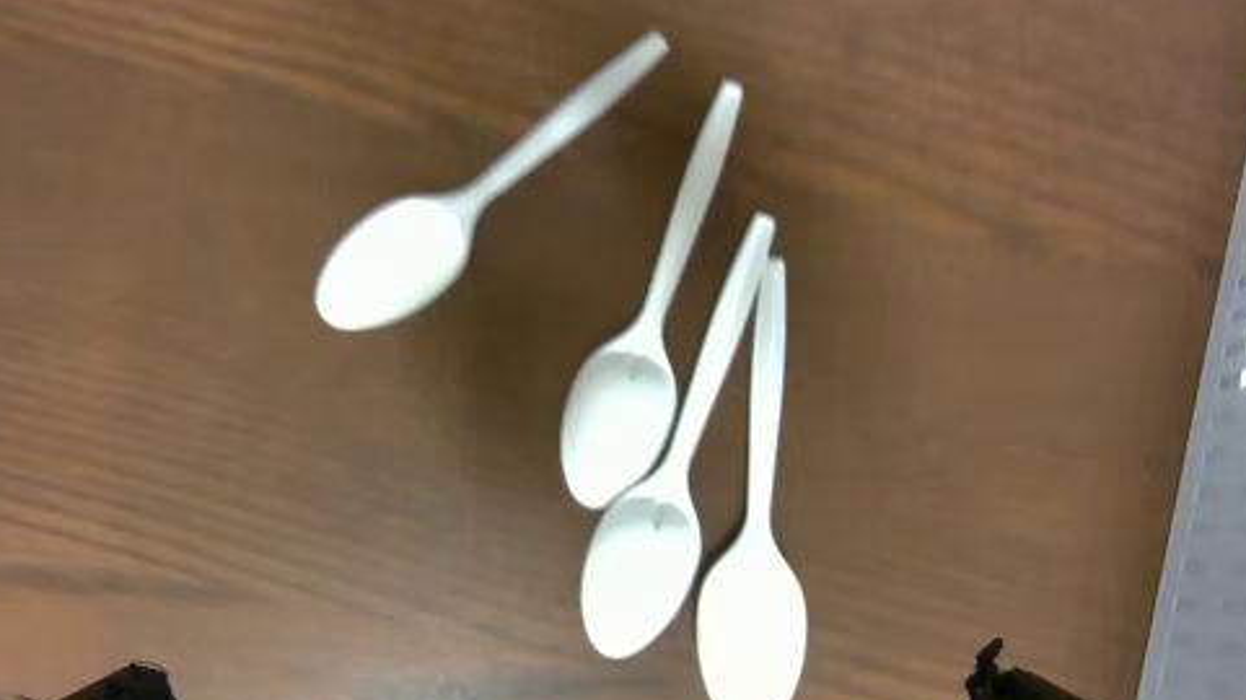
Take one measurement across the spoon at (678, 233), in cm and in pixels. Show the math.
Physical size: about 17.2 cm
Edge pixels: (587, 507), (729, 81)
Size in pixels = sqrt((729 - 587)^2 + (507 - 81)^2) = 449 px
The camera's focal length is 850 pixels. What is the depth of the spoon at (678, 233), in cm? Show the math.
Distance = focal length * physical size / size in pixels = 850 * 17.2 / 449 = 32.6 cm
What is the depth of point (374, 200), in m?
0.313
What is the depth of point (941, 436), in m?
0.310
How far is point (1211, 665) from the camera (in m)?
0.265
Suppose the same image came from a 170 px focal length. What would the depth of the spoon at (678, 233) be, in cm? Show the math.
Distance = focal length * physical size / size in pixels = 170 * 17.2 / 449 = 6.5 cm
